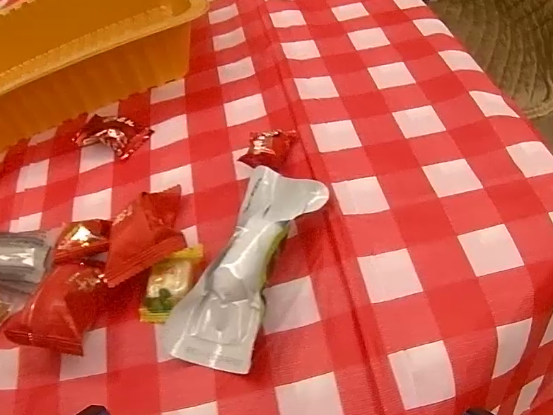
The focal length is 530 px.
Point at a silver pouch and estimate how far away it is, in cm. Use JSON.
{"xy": [213, 326], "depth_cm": 24.8}
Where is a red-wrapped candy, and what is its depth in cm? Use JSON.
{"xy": [123, 134], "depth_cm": 35.5}
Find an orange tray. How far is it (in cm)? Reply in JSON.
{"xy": [138, 3], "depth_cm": 48.4}
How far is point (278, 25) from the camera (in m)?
0.414
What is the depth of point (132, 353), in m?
0.266
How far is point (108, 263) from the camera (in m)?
0.276
